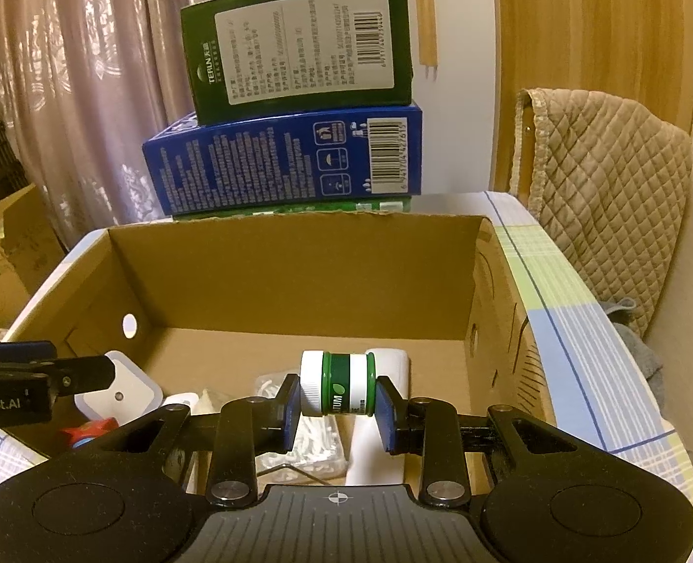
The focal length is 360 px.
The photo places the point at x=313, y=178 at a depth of 0.347 meters.
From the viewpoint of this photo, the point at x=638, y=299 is 0.597 meters away.
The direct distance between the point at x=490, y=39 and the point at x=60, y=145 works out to 1.686 meters.
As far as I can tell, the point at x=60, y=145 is 1.191 meters from the camera.
